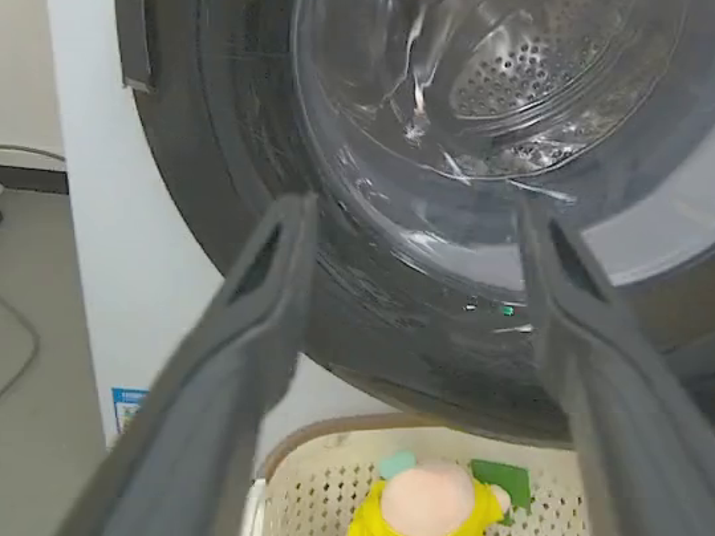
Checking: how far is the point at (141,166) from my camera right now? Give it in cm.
Approximately 47.3 centimetres
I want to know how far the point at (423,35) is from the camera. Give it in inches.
Approximately 17.5 inches
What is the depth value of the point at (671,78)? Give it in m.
Approximately 0.436 metres
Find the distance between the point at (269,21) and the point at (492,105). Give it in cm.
Approximately 17.5 centimetres
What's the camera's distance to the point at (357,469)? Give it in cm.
Approximately 59.7 centimetres
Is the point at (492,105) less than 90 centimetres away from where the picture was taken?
Yep
